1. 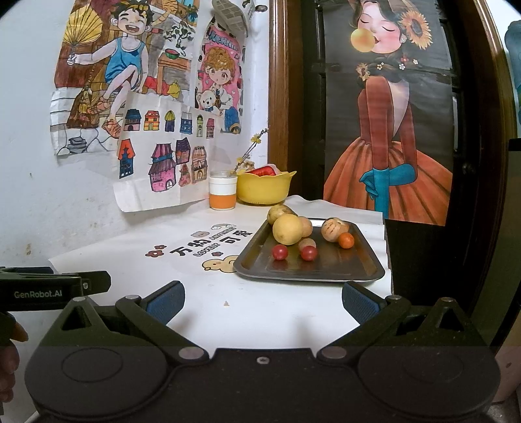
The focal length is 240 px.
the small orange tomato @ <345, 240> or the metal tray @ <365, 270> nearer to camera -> The metal tray.
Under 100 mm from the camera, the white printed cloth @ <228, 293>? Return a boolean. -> False
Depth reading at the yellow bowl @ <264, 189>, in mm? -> Approx. 718 mm.
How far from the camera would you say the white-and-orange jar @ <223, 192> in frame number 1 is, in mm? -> Approx. 679 mm.
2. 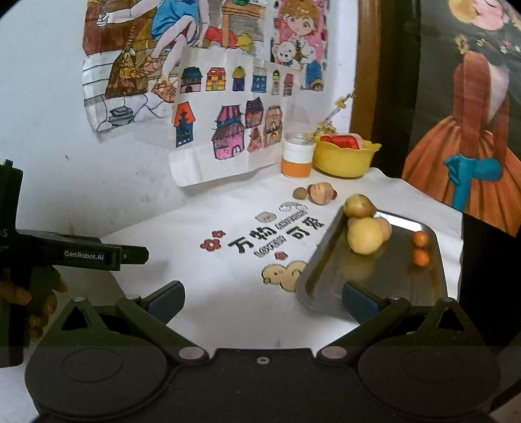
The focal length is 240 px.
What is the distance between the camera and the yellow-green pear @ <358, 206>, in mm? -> Approx. 419 mm.
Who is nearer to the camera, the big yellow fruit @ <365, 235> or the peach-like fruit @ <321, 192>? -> The big yellow fruit.
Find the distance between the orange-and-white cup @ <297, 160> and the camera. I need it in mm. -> Approx. 590 mm.
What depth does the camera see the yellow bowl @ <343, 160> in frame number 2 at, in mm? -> Approx. 591 mm.
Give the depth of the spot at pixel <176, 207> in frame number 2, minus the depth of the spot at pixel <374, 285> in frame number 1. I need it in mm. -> 157 mm.
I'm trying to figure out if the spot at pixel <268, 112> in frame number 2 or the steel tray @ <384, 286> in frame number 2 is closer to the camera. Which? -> The steel tray @ <384, 286> in frame number 2.
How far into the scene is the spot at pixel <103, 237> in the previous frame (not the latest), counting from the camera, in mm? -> Approx. 409 mm.
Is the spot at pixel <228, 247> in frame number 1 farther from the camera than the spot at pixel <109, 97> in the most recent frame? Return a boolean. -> True
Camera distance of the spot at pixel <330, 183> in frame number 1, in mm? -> Approx. 1043 mm.
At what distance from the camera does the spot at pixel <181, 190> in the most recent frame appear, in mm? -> Approx. 446 mm.
